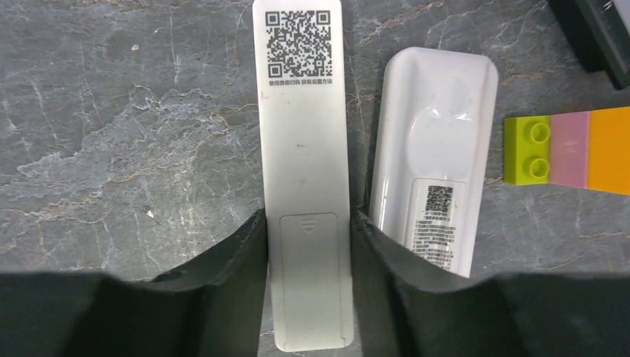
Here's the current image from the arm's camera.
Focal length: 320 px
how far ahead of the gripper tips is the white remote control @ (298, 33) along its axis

about 4.1cm

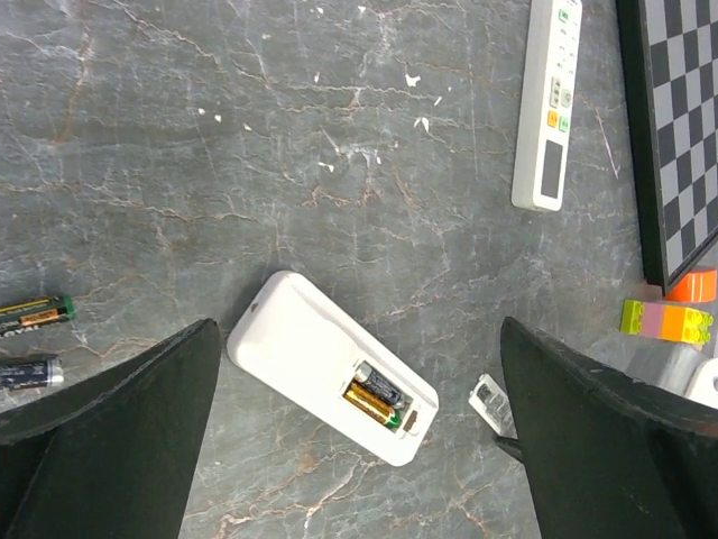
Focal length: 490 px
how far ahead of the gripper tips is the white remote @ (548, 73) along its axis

about 22.3cm

